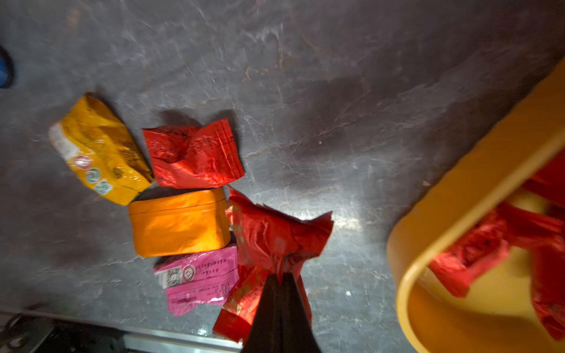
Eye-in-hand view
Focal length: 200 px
The red tea bag at (195, 159) is approximately 2.9 inches in width.
Seen from the camera, the red tea bag at (195, 159) lies at a depth of 6.8 inches.
